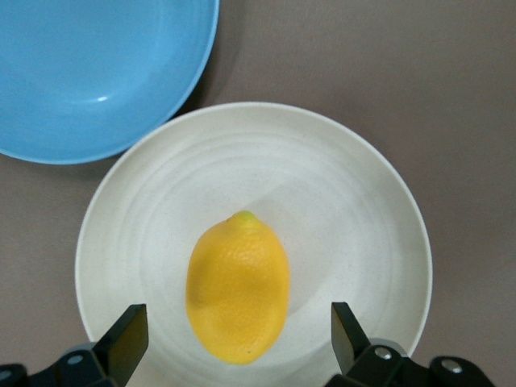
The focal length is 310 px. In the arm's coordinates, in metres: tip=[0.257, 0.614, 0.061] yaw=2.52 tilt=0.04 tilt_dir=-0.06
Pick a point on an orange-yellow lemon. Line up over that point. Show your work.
Orange-yellow lemon: at (239, 285)
Spot straight below the gripper: (239, 307)
Offset right in the image ≈ 0.000 m
Offset up in the image ≈ 0.012 m
Image right, in the arm's axes = (cos(yaw), sin(yaw)) = (cos(2.52), sin(2.52)) = (-0.813, 0.582)
Image up, in the arm's axes = (-sin(yaw), cos(yaw)) = (-0.582, -0.813)
Move = offset right × image right + offset up × image up = 0.000 × (-0.813, 0.582) + 0.012 × (-0.582, -0.813) = (-0.007, -0.010) m
New position = tip + move = (0.257, 0.614) + (-0.007, -0.010) = (0.250, 0.604) m
Length of the move = √((-0.007)² + (-0.010)²) = 0.012 m
Lined up to begin with (within 0.02 m)? 0.012 < 0.02, so yes
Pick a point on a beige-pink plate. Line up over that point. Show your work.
Beige-pink plate: at (355, 210)
Spot straight below the gripper: (239, 307)
Offset right in the image ≈ 0.072 m
Offset up in the image ≈ 0.043 m
Image right, in the arm's axes = (cos(yaw), sin(yaw)) = (cos(2.52), sin(2.52)) = (-0.813, 0.582)
Image up, in the arm's axes = (-sin(yaw), cos(yaw)) = (-0.582, -0.813)
Move = offset right × image right + offset up × image up = 0.072 × (-0.813, 0.582) + 0.043 × (-0.582, -0.813) = (-0.084, 0.007) m
New position = tip + move = (0.257, 0.614) + (-0.084, 0.007) = (0.173, 0.621) m
Length of the move = √((-0.084)² + 0.007²) = 0.084 m
Lined up to begin with (within 0.02 m)? 0.084 ≥ 0.02, so no
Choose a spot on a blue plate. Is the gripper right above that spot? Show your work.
Blue plate: at (88, 73)
Spot straight below the gripper: (239, 307)
Offset right in the image ≈ -0.101 m
Offset up in the image ≈ 0.133 m
Image right, in the arm's axes = (cos(yaw), sin(yaw)) = (cos(2.52), sin(2.52)) = (-0.813, 0.582)
Image up, in the arm's axes = (-sin(yaw), cos(yaw)) = (-0.582, -0.813)
Move = offset right × image right + offset up × image up = -0.101 × (-0.813, 0.582) + 0.133 × (-0.582, -0.813) = (0.005, -0.167) m
New position = tip + move = (0.257, 0.614) + (0.005, -0.167) = (0.262, 0.447) m
Length of the move = √(0.005² + (-0.167)²) = 0.167 m
Lined up (within 0.02 m)? 0.167 ≥ 0.02, so no
